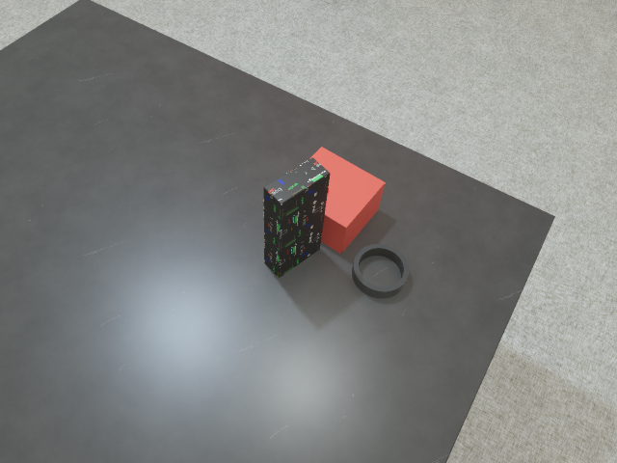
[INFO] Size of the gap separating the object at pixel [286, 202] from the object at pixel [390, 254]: 0.064 m
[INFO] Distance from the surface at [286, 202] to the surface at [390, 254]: 0.262 m
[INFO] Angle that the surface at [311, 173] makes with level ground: 0°
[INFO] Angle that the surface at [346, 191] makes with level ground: 0°
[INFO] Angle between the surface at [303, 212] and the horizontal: 90°
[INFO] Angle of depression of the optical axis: 55°
